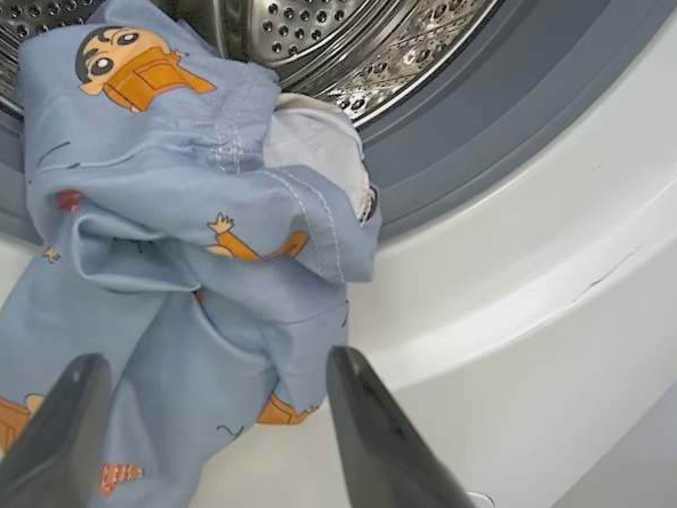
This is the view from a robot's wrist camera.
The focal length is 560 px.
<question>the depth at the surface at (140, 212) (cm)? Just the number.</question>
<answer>14.8</answer>
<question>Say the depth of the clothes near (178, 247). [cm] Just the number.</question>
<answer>16.5</answer>
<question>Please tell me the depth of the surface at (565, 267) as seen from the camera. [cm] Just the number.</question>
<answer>28.4</answer>
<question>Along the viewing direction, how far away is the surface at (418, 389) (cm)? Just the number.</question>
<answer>29.3</answer>
